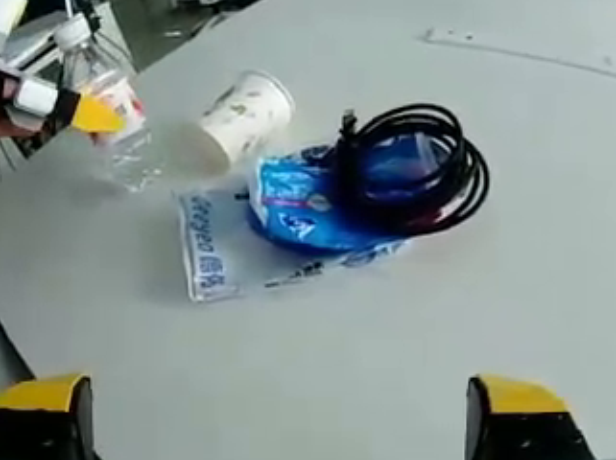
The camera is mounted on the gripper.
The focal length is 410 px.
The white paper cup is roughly 6 centimeters across.
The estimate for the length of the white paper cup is 9 centimeters.
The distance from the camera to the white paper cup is 35 centimeters.
